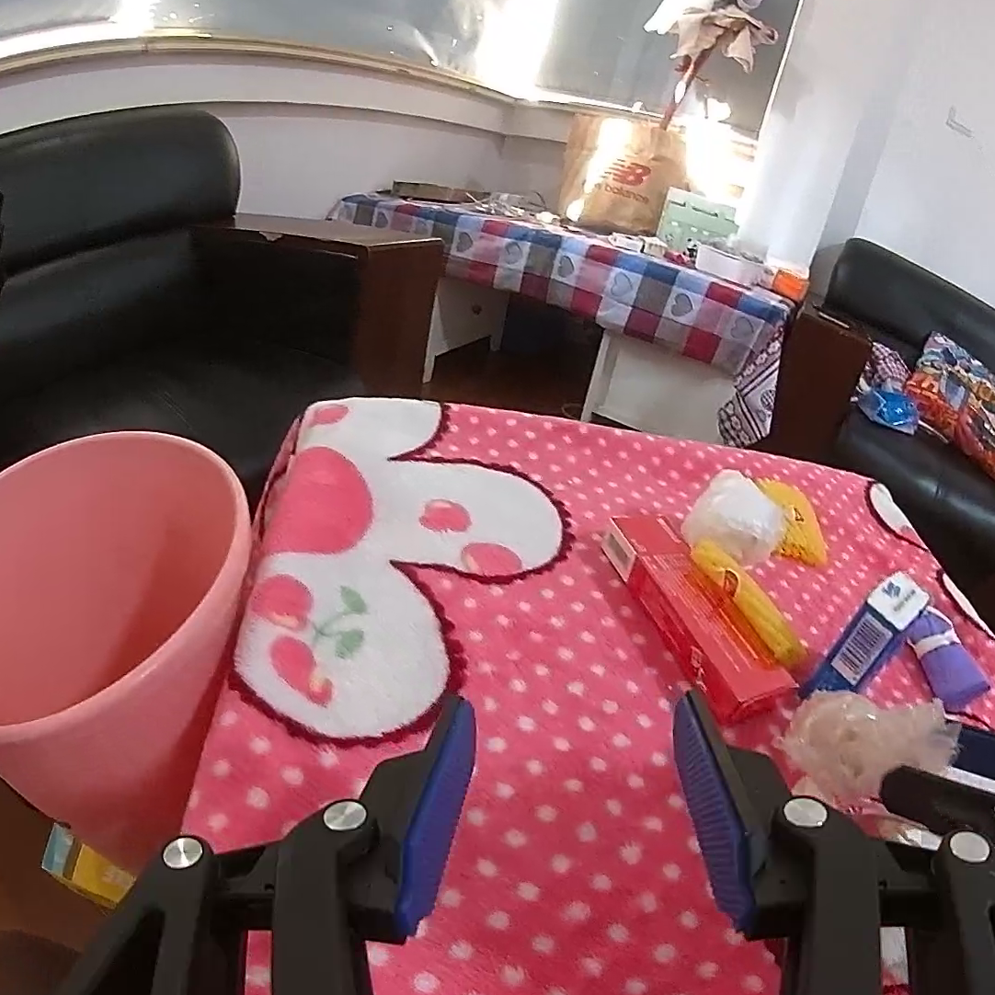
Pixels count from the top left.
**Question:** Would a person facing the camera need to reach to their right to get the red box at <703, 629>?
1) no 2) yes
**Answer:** 1)

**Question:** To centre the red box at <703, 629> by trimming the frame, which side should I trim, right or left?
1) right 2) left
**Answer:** 2)

